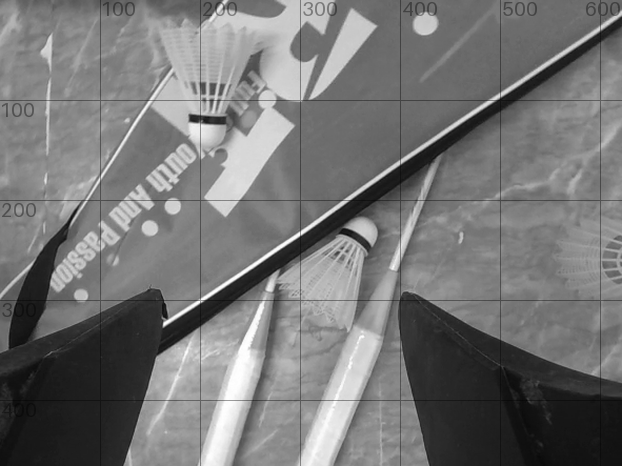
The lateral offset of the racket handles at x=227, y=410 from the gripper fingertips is 4.4 cm left.
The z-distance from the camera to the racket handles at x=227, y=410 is 30.9 cm.
